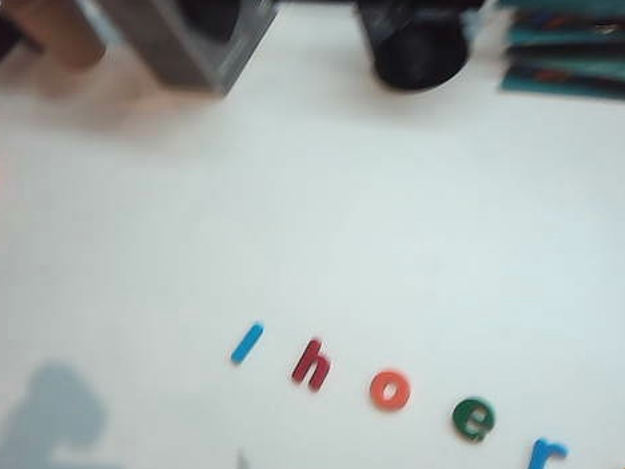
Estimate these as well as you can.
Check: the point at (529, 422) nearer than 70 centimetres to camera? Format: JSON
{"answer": true}
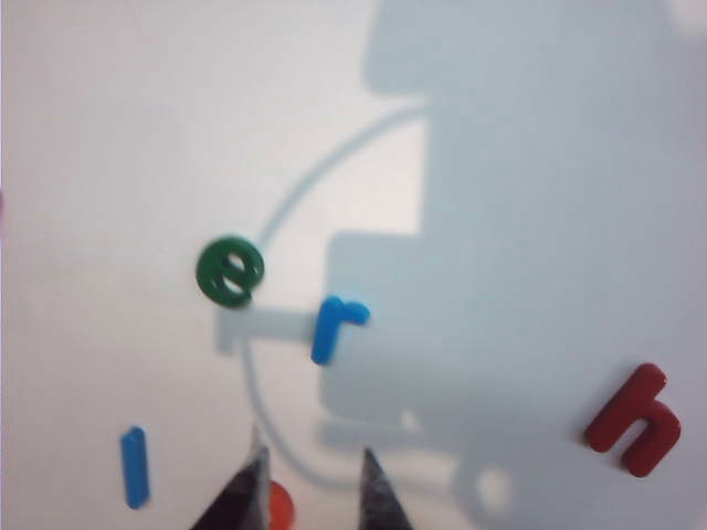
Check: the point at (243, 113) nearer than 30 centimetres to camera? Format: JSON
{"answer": true}
